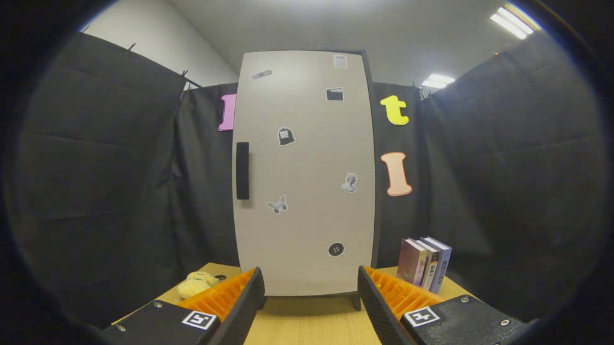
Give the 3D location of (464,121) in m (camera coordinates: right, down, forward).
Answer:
(0.920, -0.365, 0.896)

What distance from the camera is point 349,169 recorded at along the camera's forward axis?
17.43 inches

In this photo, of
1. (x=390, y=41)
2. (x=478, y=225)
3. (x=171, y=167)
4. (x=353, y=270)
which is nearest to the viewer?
(x=353, y=270)

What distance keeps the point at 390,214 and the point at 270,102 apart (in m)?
1.017

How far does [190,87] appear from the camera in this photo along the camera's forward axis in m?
1.408

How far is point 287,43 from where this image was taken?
2.031m

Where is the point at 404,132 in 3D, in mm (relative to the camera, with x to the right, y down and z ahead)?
(676, -333, 1283)

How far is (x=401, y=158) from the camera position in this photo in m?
1.222

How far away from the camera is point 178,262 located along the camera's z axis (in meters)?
0.903

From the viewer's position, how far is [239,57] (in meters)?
2.228

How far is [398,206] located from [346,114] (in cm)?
91.6

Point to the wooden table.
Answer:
(308, 344)

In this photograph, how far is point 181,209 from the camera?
0.990m

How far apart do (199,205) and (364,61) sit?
1.090m

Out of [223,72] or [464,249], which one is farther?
[223,72]

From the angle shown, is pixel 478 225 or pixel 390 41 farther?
pixel 390 41

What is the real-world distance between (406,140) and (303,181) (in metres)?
1.117

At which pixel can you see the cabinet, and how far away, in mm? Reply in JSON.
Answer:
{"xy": [308, 170], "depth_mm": 432}

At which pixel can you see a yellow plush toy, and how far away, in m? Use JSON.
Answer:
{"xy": [196, 283], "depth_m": 0.515}

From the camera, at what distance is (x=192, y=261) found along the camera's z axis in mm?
932
